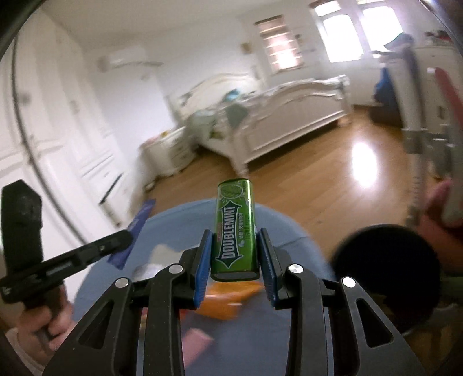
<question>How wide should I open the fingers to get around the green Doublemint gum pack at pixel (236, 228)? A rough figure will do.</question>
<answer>3 centimeters</answer>
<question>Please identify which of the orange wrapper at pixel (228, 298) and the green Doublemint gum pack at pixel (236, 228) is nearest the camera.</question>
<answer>the green Doublemint gum pack</answer>
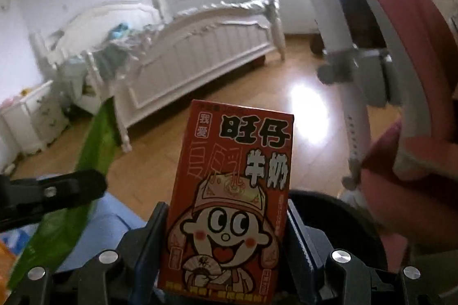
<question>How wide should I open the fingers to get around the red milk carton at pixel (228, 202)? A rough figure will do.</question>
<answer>5 centimeters</answer>
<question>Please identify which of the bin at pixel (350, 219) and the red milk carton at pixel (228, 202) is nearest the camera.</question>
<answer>the red milk carton</answer>
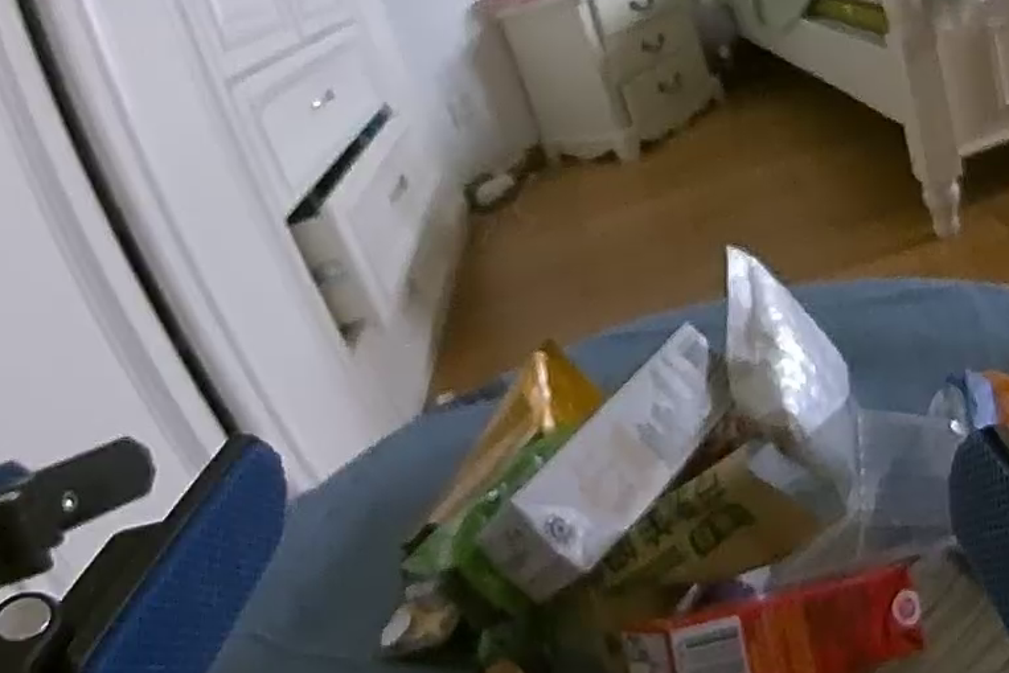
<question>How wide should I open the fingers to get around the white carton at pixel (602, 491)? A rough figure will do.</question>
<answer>4 centimeters</answer>
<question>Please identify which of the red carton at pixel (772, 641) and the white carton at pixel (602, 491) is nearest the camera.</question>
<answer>the red carton</answer>
